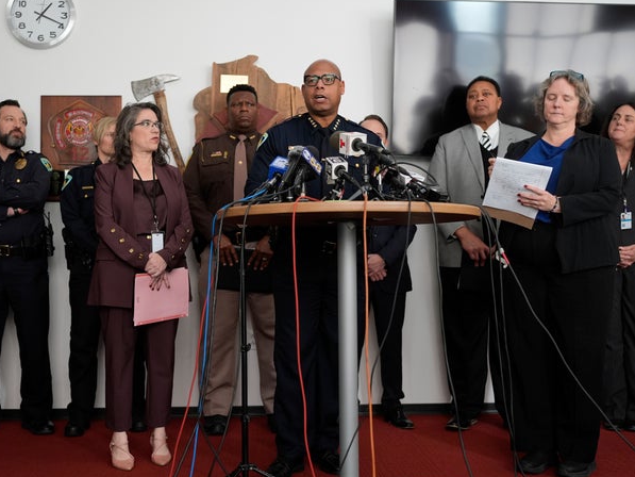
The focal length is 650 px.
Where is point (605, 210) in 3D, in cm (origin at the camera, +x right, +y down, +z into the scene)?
(116, -11, 263)

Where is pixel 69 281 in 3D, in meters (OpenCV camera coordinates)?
(-1.39, 0.24, 3.61)

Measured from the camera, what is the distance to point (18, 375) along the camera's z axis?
3821 millimetres

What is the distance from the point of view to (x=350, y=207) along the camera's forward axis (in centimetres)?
170

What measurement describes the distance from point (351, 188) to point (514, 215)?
0.69 metres

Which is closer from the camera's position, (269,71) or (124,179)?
(124,179)

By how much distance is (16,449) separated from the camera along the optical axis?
312 centimetres

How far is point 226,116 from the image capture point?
387cm

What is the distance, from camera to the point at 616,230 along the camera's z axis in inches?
107

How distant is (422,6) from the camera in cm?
386

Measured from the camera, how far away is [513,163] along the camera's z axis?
2520 mm

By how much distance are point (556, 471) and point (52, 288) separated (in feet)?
9.50

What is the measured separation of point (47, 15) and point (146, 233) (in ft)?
5.94

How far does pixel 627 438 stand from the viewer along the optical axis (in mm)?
3361

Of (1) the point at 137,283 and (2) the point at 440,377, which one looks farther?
(2) the point at 440,377

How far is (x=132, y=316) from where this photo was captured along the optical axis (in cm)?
290

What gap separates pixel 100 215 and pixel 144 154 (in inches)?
14.0

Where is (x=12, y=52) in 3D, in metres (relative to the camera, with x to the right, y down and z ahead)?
(-1.83, -1.11, 3.84)

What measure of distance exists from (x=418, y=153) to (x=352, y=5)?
990 mm

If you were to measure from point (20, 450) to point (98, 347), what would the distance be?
79cm
